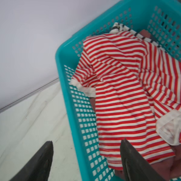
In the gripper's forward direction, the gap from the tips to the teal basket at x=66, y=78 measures 159 millimetres.
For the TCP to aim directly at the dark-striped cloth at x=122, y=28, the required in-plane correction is 82 millimetres right and 98 millimetres up.
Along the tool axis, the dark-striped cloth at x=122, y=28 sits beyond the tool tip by 200 millimetres.
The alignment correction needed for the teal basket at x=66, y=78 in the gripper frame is 47 millimetres left and 1 millimetre up.
